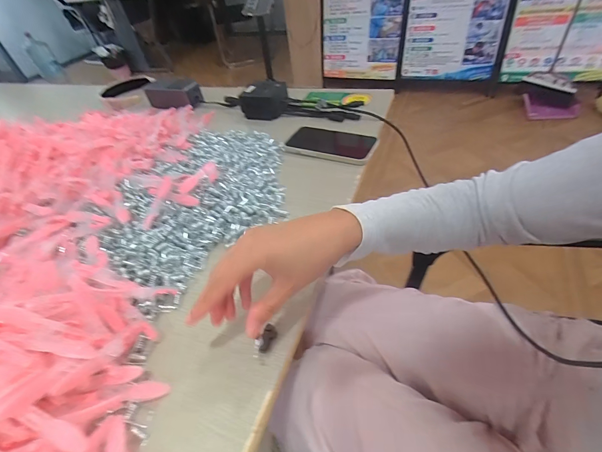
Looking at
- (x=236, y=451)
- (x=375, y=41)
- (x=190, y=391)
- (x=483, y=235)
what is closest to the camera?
(x=236, y=451)

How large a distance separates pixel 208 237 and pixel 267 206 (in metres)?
0.089

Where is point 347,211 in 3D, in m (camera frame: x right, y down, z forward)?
(0.041, -0.012, 0.271)

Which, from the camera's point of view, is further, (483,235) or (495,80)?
(495,80)

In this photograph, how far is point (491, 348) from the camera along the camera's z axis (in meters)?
0.386

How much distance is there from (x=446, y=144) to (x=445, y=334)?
1.667 metres

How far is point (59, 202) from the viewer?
448 mm

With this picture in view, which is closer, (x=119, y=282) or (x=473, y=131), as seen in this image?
(x=119, y=282)

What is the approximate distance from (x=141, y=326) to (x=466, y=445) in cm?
33.9

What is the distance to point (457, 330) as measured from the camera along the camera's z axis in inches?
15.26

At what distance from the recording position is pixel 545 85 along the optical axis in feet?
5.849

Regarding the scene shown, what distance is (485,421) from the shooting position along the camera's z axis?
38.7cm

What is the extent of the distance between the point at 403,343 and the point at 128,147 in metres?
0.530

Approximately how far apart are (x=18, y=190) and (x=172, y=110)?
320 mm

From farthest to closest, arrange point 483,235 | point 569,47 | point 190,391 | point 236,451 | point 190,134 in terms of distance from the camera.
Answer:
point 569,47
point 190,134
point 483,235
point 190,391
point 236,451

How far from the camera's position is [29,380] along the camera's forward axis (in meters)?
0.230

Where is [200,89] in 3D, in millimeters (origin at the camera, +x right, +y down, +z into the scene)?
(-229, -311, 709)

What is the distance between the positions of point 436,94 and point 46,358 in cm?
219.4

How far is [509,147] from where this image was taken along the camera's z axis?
1.734 metres

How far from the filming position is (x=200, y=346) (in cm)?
29.7

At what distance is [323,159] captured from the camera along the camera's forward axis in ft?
1.603

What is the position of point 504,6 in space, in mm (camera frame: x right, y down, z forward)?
(1103, -1192, 1692)

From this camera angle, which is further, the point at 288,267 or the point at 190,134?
the point at 190,134
